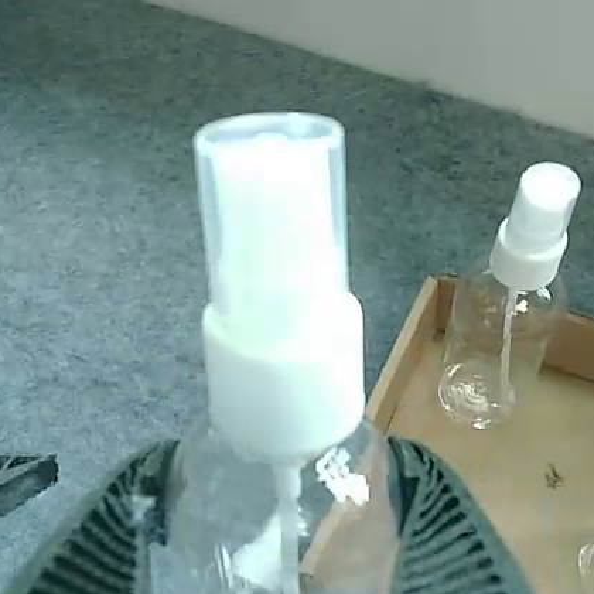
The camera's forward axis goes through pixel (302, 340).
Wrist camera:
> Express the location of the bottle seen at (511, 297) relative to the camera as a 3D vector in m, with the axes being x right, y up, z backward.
(0.074, 0.015, -0.228)
